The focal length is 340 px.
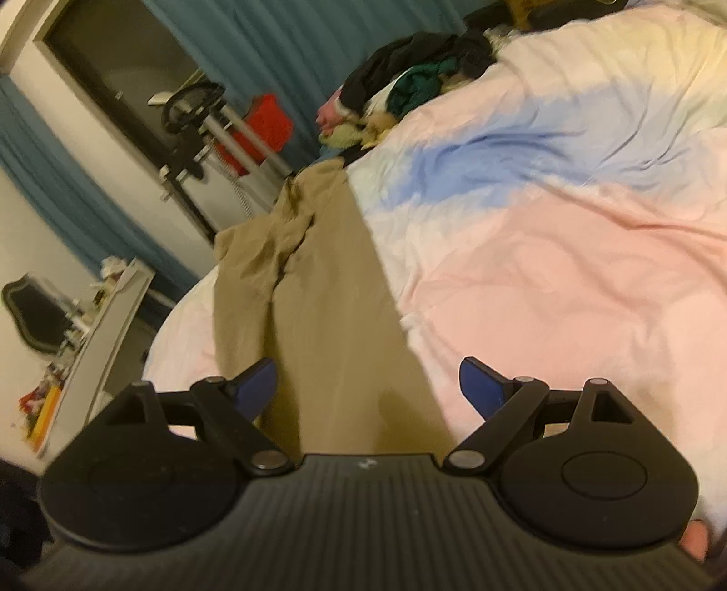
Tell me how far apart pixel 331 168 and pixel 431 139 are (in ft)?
0.55

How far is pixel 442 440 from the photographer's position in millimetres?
194

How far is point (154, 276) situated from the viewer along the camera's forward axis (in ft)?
5.57

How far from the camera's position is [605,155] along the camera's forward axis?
0.25 m

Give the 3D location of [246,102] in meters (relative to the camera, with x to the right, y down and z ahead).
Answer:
(-0.478, -0.716, 1.123)

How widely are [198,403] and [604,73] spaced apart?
0.53 m

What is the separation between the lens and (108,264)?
151.3 centimetres

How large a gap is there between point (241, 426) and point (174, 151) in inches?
74.95

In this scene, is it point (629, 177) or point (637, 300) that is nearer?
point (637, 300)

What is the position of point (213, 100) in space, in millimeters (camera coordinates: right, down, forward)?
(-504, -599, 894)

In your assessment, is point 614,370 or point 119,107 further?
point 119,107

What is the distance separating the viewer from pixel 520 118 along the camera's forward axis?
1.167 feet

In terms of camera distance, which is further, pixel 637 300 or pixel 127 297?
pixel 127 297

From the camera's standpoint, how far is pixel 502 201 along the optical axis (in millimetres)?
306

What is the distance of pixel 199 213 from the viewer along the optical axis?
1.07m

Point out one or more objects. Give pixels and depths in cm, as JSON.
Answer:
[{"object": "white dresser", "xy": [96, 337], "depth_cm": 111.6}, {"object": "trousers", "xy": [327, 318], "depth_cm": 31.8}]

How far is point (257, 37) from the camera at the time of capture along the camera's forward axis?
3.274 ft

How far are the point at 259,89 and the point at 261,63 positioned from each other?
0.363 ft
